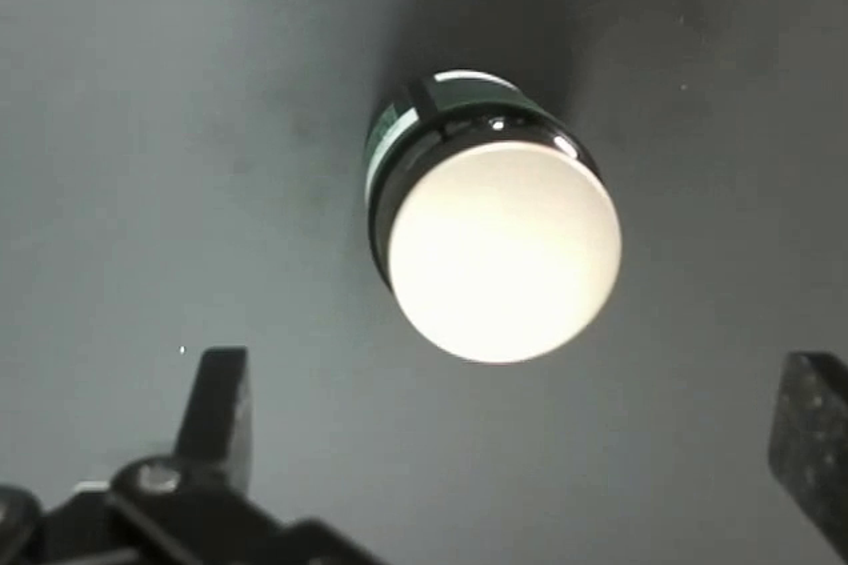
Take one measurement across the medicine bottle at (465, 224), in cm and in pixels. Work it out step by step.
Real span ≈ 5.5 cm
Edge pixels: (376, 266), (595, 165)
Apparent span = sqrt((595 - 376)^2 + (266 - 165)^2) = 241 px
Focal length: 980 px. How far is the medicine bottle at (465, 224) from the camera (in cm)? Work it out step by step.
Depth = focal length * real span / apparent span = 980 * 5.5 / 241 = 22.4 cm
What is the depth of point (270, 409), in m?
0.374
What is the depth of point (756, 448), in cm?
37.7
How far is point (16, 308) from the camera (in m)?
0.363
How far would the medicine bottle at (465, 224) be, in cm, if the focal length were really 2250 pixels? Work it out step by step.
Depth = focal length * real span / apparent span = 2250 * 5.5 / 241 = 51.3 cm
